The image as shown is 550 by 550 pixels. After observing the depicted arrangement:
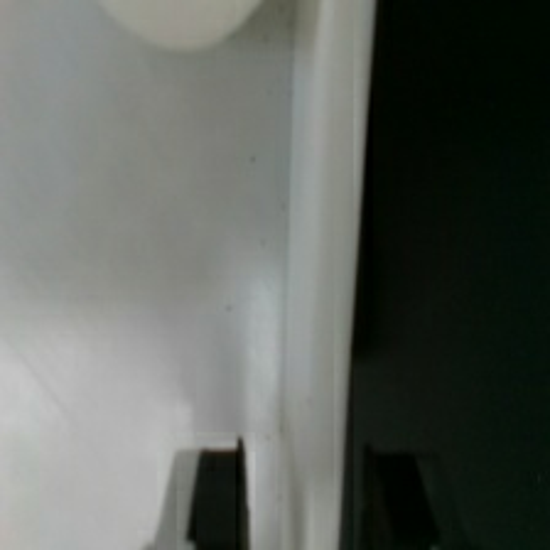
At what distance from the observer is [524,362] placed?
0.353 ft

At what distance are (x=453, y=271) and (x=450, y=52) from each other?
0.101 feet

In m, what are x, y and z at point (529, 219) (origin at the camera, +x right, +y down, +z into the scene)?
(0.063, -0.007, 0.099)

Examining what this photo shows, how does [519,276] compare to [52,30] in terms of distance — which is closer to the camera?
[52,30]

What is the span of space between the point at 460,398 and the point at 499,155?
0.04 metres

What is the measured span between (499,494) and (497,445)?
10mm

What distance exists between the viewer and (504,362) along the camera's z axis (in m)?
0.11

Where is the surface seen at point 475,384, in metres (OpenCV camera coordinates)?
(0.054, 0.018, 0.108)

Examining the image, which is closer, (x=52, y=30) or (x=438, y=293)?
(x=52, y=30)

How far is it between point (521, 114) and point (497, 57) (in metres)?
0.01

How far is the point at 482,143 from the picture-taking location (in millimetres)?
93

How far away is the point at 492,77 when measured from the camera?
9.0cm

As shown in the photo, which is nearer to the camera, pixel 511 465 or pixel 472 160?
pixel 472 160

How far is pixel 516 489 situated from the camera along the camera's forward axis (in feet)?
0.39

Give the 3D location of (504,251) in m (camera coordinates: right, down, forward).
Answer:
(0.058, -0.003, 0.100)

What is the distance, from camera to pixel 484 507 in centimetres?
11.7

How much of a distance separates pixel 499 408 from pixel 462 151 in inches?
1.80

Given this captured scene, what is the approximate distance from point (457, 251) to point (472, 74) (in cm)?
2.4

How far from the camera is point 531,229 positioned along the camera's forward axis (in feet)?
0.33

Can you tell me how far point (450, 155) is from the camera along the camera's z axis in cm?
9.3

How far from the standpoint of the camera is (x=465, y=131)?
9.2cm
